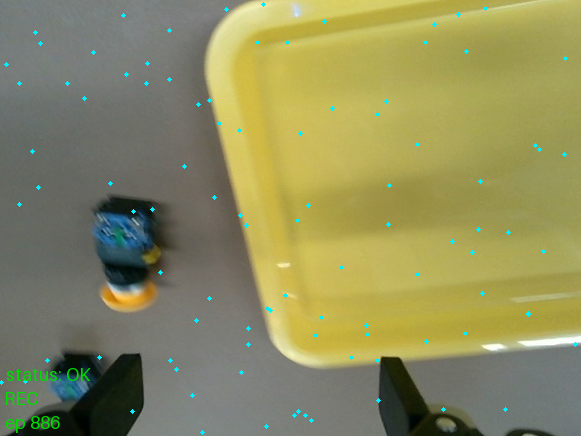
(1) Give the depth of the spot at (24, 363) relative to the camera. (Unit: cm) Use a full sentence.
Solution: The spot at (24, 363) has a depth from the camera of 38.0 centimeters.
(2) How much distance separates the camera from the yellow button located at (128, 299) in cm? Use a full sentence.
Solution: The picture puts the yellow button located at (128, 299) at a depth of 29.6 centimeters.
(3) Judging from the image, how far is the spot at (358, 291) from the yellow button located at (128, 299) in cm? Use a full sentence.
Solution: A string stretched from the spot at (358, 291) to the yellow button located at (128, 299) would measure 17.5 centimeters.
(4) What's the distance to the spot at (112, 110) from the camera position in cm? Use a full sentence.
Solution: Looking through the camera, the spot at (112, 110) is about 26.3 centimeters away.
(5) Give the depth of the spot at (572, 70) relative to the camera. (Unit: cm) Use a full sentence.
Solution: The camera is separated from the spot at (572, 70) by 24.0 centimeters.
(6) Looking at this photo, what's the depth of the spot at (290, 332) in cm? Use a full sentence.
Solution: The camera depth at the spot at (290, 332) is 31.5 centimeters.
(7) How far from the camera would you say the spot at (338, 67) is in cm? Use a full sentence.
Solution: From the viewpoint of this photo, the spot at (338, 67) is 24.5 centimeters away.
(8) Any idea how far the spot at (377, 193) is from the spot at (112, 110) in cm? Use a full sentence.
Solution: The spot at (377, 193) and the spot at (112, 110) sit about 18.6 centimeters from each other.
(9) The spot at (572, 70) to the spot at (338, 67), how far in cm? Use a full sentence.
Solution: The distance of the spot at (572, 70) from the spot at (338, 67) is about 14.1 centimeters.
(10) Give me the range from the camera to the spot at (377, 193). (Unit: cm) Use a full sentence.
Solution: The spot at (377, 193) lies at roughly 28.3 centimeters from the camera.
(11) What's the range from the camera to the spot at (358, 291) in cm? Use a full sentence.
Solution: The spot at (358, 291) appears at a camera distance of 32.3 centimeters.
